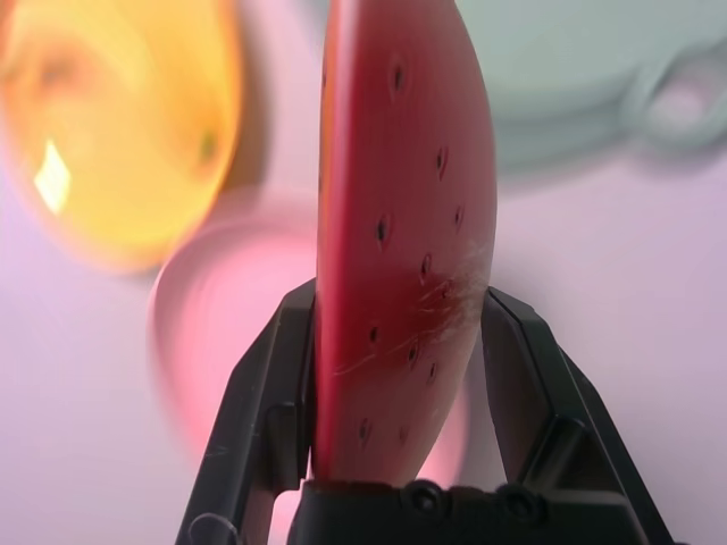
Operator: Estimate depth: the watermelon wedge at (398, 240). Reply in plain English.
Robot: That's 8.3 centimeters.
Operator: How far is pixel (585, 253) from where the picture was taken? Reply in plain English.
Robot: Estimated at 18.0 centimeters.
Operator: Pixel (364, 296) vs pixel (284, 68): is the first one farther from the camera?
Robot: no
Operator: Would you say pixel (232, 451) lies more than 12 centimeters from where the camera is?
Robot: no
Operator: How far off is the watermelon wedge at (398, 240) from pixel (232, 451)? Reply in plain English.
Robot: I'd say 4.6 centimeters.
